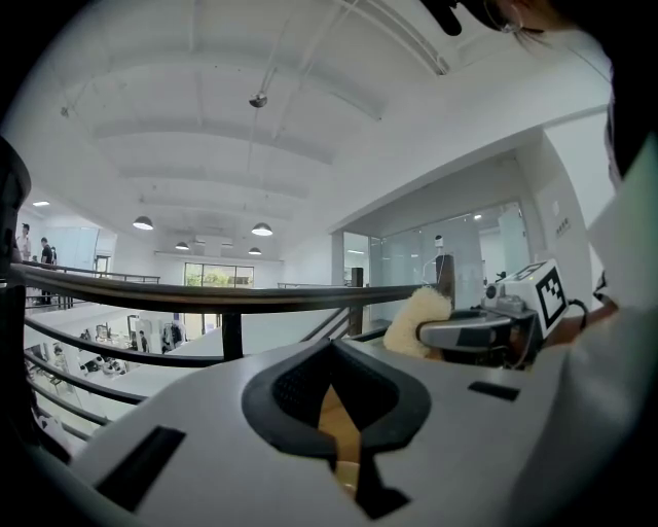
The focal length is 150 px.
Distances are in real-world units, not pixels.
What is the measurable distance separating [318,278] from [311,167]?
9.427 feet

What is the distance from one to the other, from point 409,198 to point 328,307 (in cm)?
365.6

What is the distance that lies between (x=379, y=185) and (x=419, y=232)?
215.7 centimetres

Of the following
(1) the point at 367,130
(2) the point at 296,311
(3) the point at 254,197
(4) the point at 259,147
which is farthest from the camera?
(3) the point at 254,197

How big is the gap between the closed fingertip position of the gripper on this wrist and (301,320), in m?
2.215

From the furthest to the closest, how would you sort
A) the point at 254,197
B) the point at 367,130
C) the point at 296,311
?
the point at 254,197
the point at 367,130
the point at 296,311

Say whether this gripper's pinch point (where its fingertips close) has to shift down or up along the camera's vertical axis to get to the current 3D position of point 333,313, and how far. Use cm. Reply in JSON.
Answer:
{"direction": "down", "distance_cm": 73.4}

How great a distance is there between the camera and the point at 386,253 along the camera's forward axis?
4496 mm

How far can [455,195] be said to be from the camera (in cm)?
241.7

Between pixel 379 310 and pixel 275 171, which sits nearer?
pixel 275 171

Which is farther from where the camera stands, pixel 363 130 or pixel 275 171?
pixel 275 171

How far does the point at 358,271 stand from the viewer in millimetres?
2560

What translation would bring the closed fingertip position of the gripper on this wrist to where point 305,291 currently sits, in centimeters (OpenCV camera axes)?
(-8.5, 4.5, 42.3)

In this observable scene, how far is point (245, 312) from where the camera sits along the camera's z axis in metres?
0.431

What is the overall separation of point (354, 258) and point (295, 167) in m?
2.929

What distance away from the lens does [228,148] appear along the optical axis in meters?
2.579

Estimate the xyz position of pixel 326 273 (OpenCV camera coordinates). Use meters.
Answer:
(-0.041, 0.238, 3.840)

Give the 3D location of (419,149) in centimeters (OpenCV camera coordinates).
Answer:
(109.7, -136.3, 144.9)

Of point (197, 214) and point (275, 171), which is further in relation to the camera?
point (197, 214)

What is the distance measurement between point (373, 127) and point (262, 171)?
281.2cm

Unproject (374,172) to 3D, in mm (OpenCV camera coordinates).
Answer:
(721, -1413, 2148)

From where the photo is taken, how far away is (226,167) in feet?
10.215

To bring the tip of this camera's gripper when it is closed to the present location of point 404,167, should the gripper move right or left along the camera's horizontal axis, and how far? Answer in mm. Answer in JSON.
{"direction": "right", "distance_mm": 958}

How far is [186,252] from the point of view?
520.8 centimetres

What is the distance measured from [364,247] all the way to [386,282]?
1233 mm

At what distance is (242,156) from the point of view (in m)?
2.901

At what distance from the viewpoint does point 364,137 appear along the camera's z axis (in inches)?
91.59
